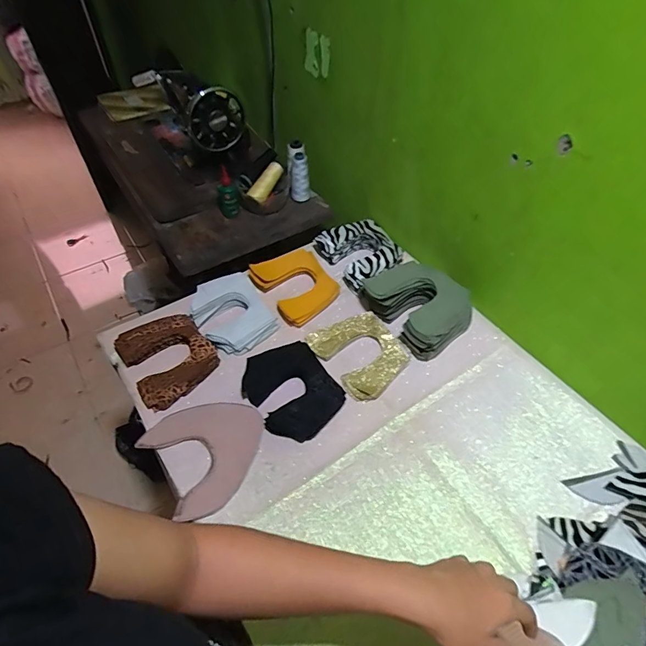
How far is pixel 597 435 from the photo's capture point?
2.138 feet

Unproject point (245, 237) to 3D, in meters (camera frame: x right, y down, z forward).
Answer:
(-0.182, -0.200, 1.000)

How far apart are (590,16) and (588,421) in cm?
54.4

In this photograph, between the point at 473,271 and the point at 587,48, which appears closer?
the point at 587,48

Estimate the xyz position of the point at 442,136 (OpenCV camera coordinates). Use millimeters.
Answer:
(205, -319, 733)

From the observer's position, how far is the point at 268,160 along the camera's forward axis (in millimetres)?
1012

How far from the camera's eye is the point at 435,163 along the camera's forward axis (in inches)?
30.57

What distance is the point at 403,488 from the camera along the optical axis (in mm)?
607

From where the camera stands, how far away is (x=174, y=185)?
116.5 centimetres

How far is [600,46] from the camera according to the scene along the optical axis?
0.479 metres

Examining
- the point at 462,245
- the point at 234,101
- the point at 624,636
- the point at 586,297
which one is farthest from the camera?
the point at 234,101

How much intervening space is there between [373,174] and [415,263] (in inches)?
10.53

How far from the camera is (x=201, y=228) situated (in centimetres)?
99.4

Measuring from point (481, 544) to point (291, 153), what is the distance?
869mm

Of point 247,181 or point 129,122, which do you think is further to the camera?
point 129,122

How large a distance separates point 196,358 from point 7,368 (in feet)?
4.468

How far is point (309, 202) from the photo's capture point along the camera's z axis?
3.504 feet

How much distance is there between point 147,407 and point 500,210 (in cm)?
64.8

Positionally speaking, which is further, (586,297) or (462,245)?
(462,245)

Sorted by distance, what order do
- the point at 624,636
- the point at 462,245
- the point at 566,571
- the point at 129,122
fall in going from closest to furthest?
the point at 624,636, the point at 566,571, the point at 462,245, the point at 129,122

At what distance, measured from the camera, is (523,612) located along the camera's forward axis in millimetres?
378

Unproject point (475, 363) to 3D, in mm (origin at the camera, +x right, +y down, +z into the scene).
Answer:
(264, 71, 738)

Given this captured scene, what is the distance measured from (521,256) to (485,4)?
35.7 centimetres
